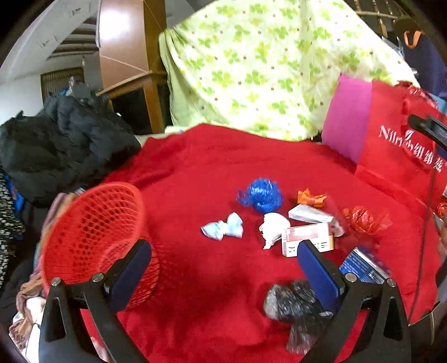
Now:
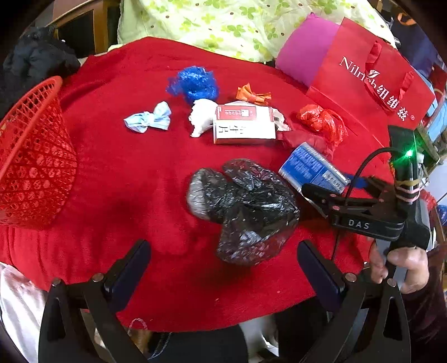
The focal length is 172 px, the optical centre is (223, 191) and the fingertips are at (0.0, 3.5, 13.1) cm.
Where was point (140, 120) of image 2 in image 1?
[217, 229]
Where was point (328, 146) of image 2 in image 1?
[376, 241]
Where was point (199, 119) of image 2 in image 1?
[270, 234]
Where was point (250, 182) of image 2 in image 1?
[312, 296]
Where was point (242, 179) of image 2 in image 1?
[306, 295]
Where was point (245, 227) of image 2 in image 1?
[307, 332]
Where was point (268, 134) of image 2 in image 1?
[327, 247]
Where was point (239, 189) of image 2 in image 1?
[304, 302]
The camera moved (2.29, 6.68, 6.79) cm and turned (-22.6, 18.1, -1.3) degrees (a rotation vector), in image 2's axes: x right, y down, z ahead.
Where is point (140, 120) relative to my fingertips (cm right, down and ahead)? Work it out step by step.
Match in image 1: (217, 229)
Lens distortion: too large to triangulate
Estimated depth ~ 24.3 cm
Right of the camera ~ -13.6 cm
Down from the camera ~ -11.9 cm
From the fingertips = (right, down, depth) - fingertips = (-13.6, -11.9, 24.3) - (0.0, 3.5, 13.1) = (-13.6, -15.4, 11.2) cm
Between the fingers? no
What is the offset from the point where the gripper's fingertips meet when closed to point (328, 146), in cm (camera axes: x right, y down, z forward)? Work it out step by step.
Match in image 1: (376, 241)
Lens distortion: too large to triangulate
Estimated depth ~ 24.5 cm
Right of the camera ~ 17.9 cm
Down from the camera ~ -7.7 cm
From the fingertips = (right, down, depth) - fingertips = (17.9, -7.7, 24.5) - (0.0, 3.5, 13.1) = (17.9, -11.2, 11.4) cm
Between the fingers? no
